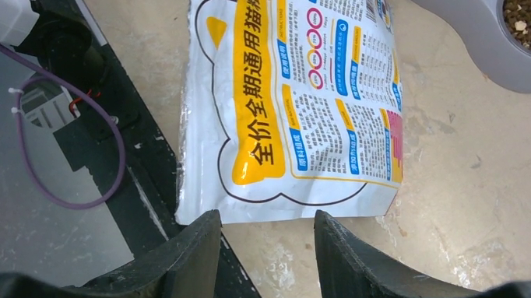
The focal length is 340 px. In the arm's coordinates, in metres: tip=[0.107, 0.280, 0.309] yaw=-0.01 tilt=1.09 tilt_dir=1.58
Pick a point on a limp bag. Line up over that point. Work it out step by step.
Limp bag: pixel (291, 127)
Going straight down, the gripper lands at: (275, 262)
Error right in the image ≈ 0.015 m
Error up in the image ≈ 0.091 m
Image right, in the arm's axes = (cos(yaw), sin(yaw)) = (cos(-0.01), sin(-0.01)) = (1.000, -0.010)
Image up, in the arm's axes = (-sin(yaw), cos(yaw)) = (0.010, 1.000)
Move = error right · image right + error up · image up = 0.015 · (1.000, -0.010) + 0.091 · (0.010, 1.000) = (0.016, 0.091) m
Goal = tip + move = (0.107, 0.280) + (0.016, 0.091) = (0.123, 0.371) m
Length of the move = √(0.016² + 0.091²) = 0.092 m
Lined up before the move (within 0.02 m)? 0.092 ≥ 0.02, so no
